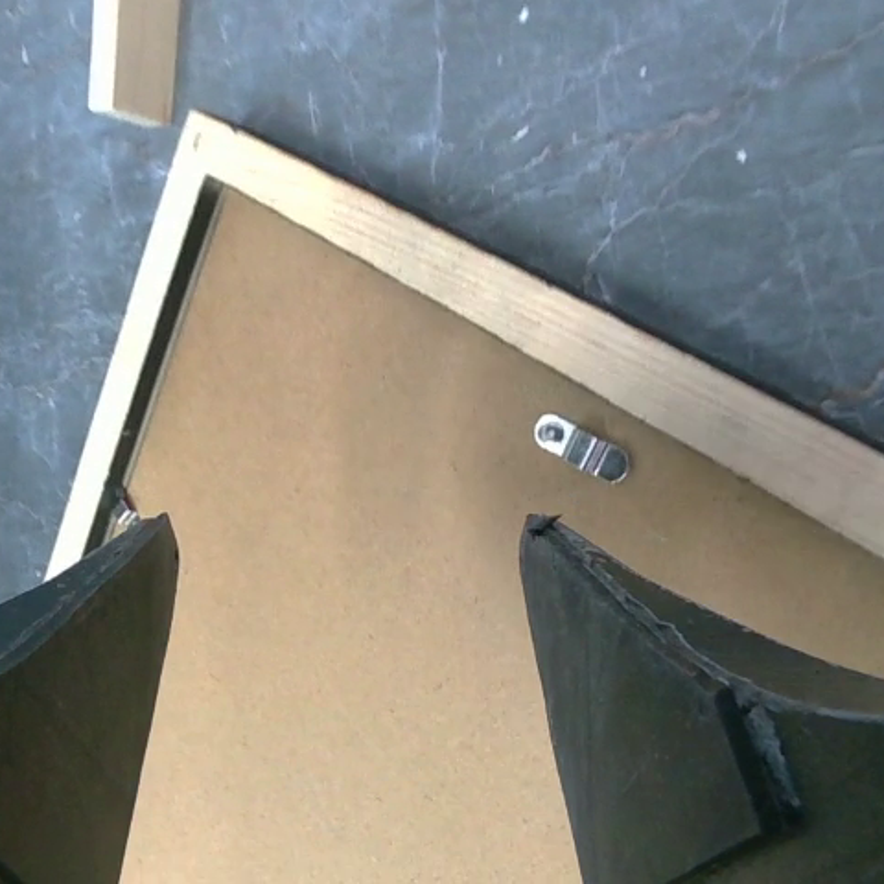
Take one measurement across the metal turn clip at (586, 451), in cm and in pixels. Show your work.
True size ~ 2.3 cm
Opposite edges: (534, 426), (628, 471)
Size in pixels = sqrt((628 - 534)**2 + (471 - 426)**2) = 104 px
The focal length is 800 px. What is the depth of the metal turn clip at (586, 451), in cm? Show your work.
Depth = focal length * true size / size in pixels = 800 * 2.3 / 104 = 17.7 cm
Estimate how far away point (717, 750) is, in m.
0.069
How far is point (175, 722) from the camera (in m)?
0.263
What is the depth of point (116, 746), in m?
0.112
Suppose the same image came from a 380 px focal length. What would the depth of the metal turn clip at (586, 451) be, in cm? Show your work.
Depth = focal length * true size / size in pixels = 380 * 2.3 / 104 = 8.4 cm
